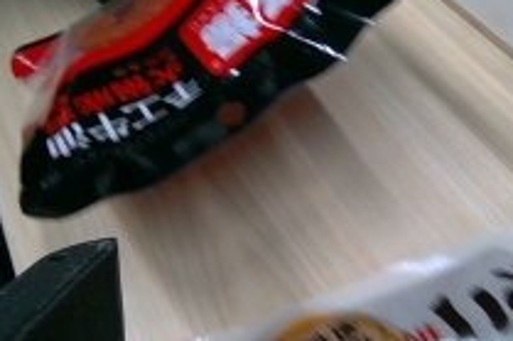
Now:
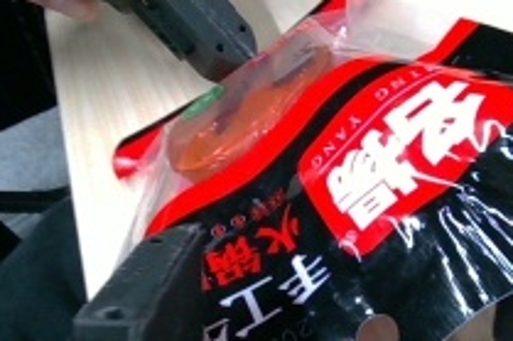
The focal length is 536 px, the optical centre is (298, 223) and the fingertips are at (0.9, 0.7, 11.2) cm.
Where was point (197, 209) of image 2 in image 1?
[102, 64]
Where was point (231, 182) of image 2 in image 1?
[128, 46]
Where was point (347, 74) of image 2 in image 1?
out of view
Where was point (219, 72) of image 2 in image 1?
out of view
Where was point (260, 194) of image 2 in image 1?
[150, 51]
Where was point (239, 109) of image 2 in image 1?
[133, 7]
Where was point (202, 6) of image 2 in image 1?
out of view
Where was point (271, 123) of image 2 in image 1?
[158, 10]
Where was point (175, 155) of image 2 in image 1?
[81, 42]
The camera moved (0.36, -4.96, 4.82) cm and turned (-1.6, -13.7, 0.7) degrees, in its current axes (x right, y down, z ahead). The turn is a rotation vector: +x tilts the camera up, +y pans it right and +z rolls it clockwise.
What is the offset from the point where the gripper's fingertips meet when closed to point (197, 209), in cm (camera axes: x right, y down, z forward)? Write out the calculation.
Same point in image 1: (102, 64)
Lens distortion: small
Corrected for the turn = (102, 64) rotated by (1.6, 13.7, -0.7) degrees = (235, 58)
Shift in y = 58 - 209 = -151 px
Pixels from centre = 58 - 223 = -165 px
Depth = (focal length × move down - pixels from centre × move ahead) / shift = (536 × (-4.96) - (-165) × 4.82) / (-151) = (-2658.56 - (-795.3)) / (-151) = -1863.26 / (-151) = 12.3 cm
Right of the camera = (x - centre x) × depth / focal length = (197 - 298) × 12.3 / 536 = -2.3 cm
Down from the camera = (y - centre y) × depth / focal length = (209 - 223) × 12.3 / 536 = -0.3 cm
From the fingertips = (right, down, depth) - fingertips = (-2.3, -0.3, 12.3) - (0.9, 0.7, 11.2) = (-3.2, -1.0, 1.1) cm
Between the fingers? maybe
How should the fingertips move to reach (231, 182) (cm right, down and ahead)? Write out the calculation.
Same point in image 1: (128, 46)
Lens distortion: small
Corrected for the turn = (128, 46) rotated by (1.6, 13.7, -0.7) degrees = (258, 39)
Shift in y = 39 - 182 = -143 px
Pixels from centre = 39 - 223 = -184 px
Depth = (focal length × move down - pixels from centre × move ahead) / shift = (536 × (-4.96) - (-184) × 4.82) / (-143) = (-2658.56 - (-886.88)) / (-143) = -1771.68 / (-143) = 12.4 cm
Right of the camera = (x - centre x) × depth / focal length = (231 - 298) × 12.4 / 536 = -1.6 cm
Down from the camera = (y - centre y) × depth / focal length = (182 - 223) × 12.4 / 536 = -0.9 cm
From the fingertips = (right, down, depth) - fingertips = (-1.6, -0.9, 12.4) - (0.9, 0.7, 11.2) = (-2.5, -1.6, 1.2) cm
Between the fingers? no
